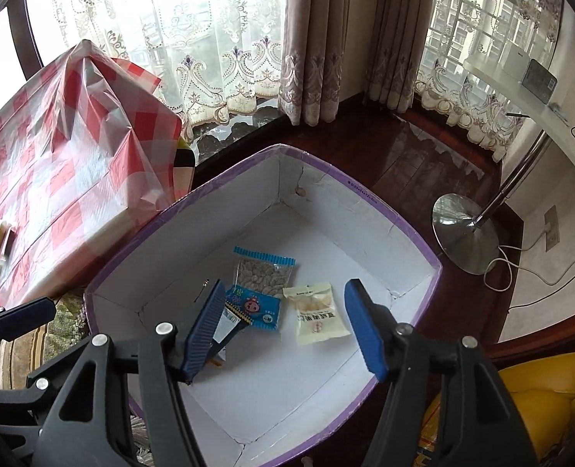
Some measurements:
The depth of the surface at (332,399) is 19.9cm.
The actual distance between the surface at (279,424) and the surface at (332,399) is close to 8.2cm.
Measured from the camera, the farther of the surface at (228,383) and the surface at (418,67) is the surface at (418,67).
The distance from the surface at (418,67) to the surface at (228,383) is 155.2cm.
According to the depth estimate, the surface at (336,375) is 24.6cm from the camera.
